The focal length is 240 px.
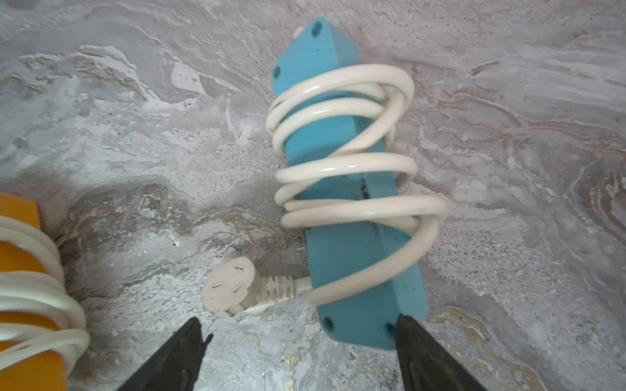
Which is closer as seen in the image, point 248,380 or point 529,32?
point 248,380

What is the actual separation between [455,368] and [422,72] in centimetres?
19.1

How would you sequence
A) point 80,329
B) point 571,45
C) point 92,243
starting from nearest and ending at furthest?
point 80,329
point 92,243
point 571,45

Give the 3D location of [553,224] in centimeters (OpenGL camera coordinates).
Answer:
(16.7, -1.9, -17.4)

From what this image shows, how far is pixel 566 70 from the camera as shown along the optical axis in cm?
19.3

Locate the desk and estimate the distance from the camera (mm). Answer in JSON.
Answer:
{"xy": [124, 97], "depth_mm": 193}

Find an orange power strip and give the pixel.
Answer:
[9, 376]

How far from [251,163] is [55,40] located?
21.5 cm

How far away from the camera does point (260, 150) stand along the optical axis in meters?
0.184

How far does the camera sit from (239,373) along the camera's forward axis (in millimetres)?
158

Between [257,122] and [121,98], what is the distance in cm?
11.9

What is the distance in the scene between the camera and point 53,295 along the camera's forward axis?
0.419 ft

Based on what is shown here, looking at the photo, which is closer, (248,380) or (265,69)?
(248,380)

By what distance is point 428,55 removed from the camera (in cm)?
19.6

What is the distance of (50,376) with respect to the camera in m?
0.121

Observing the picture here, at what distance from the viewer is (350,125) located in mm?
115

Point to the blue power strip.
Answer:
[336,251]

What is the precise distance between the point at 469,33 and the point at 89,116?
1.052 feet

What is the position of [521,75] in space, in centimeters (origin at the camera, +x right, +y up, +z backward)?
(16.2, 8.7, -19.3)

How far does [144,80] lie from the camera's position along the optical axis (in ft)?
0.641
